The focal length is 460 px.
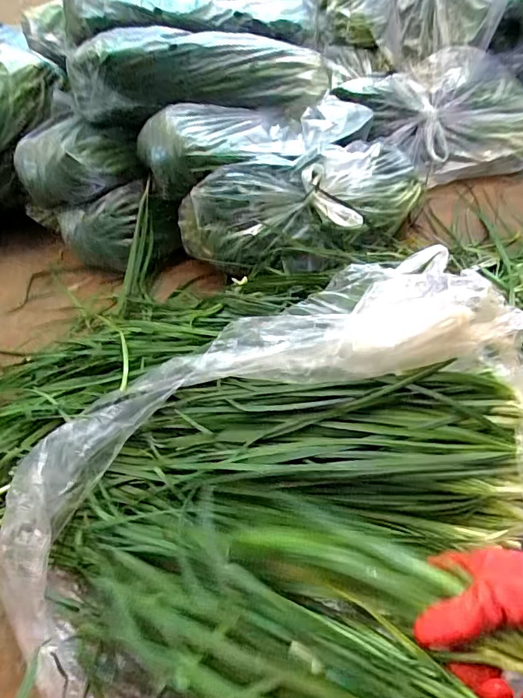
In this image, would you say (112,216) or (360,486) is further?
(112,216)

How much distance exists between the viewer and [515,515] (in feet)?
1.429

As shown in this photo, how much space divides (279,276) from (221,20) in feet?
1.480

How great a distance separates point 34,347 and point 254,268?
1.202 ft

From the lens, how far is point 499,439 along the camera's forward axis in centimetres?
45.4

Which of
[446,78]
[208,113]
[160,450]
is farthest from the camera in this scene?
[446,78]

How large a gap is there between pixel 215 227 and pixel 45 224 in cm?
40.6

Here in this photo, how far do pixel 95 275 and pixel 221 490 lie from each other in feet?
1.744

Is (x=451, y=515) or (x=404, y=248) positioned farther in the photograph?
(x=404, y=248)

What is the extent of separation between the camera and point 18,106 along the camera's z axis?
808 millimetres

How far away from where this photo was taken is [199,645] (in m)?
0.341

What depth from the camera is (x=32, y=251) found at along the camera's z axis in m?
0.918

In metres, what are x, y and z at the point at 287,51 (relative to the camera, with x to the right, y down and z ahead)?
(0.046, -0.516, 0.804)

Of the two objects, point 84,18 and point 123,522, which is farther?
point 84,18

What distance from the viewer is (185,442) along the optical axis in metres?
0.519

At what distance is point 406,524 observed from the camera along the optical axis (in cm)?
45.1

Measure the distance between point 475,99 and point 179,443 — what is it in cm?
90.9

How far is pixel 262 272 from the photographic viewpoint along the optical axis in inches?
28.45

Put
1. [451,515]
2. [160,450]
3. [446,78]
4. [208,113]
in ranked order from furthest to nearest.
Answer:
[446,78] → [208,113] → [160,450] → [451,515]

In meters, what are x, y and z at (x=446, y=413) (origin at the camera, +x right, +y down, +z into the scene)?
(0.190, 0.066, 0.473)

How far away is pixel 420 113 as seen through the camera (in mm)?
937

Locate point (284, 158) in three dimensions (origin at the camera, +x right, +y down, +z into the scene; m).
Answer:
(0.037, -0.304, 0.737)

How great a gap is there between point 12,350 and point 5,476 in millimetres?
240
